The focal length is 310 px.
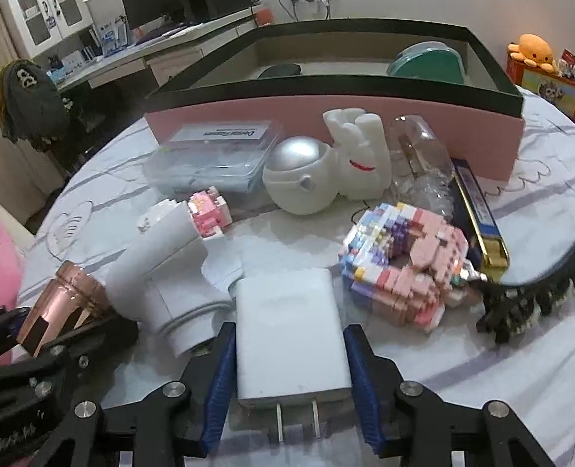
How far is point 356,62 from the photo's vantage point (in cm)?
33.0

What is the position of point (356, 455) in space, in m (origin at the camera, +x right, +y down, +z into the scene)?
(0.025, 0.078, 0.085)

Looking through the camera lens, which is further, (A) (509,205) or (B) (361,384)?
(A) (509,205)

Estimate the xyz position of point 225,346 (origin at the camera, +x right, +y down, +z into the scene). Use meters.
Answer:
(-0.021, 0.039, 0.099)

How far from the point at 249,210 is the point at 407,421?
14.6 cm

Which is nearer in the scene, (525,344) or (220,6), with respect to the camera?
(525,344)

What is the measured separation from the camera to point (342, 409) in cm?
9.8

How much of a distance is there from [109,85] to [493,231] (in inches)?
81.53

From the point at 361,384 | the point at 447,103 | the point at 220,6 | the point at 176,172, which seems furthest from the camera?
the point at 220,6

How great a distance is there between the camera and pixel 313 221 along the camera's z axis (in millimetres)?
167

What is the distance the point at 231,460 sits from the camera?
9.1 cm

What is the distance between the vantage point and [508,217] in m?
0.141

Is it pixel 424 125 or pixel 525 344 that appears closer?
pixel 525 344

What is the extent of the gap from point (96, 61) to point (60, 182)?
100.3cm

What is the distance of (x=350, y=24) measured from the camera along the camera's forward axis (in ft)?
1.033

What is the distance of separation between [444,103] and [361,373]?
0.149 meters

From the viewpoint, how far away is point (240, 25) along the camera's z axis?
1106 millimetres

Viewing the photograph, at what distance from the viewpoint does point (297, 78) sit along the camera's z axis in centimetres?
17.3

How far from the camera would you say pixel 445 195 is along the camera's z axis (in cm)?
14.1

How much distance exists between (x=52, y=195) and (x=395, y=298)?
2.711 meters

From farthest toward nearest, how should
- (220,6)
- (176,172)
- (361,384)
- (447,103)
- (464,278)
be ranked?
(220,6) > (176,172) > (447,103) > (464,278) > (361,384)

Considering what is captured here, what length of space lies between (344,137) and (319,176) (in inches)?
0.92

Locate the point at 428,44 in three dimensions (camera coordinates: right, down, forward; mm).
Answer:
(116, -160, 199)
